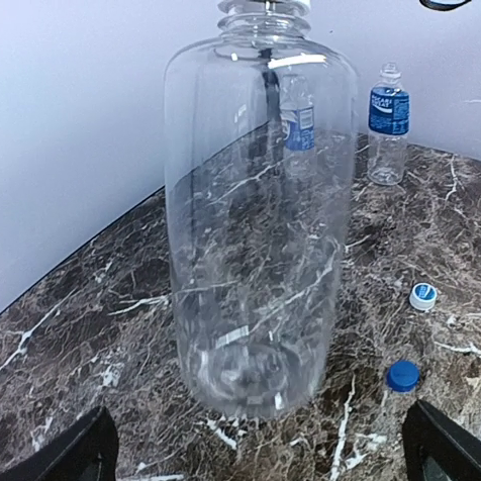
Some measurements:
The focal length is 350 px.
1. which way would the white cap at pixel <424, 293> have to go, left or right, to be in the middle of the frame horizontally?
1. right
2. left
2
2. From the blue cap at pixel <404, 373> to the white cap at pixel <424, 293>: what is the 3D move in camera-relative left/right, up/down and forward/back?
1. right by 5 cm, up by 7 cm, forward by 7 cm
2. right by 5 cm, down by 7 cm, forward by 7 cm
3. left by 5 cm, down by 7 cm, forward by 7 cm
4. left by 5 cm, up by 7 cm, forward by 7 cm
1
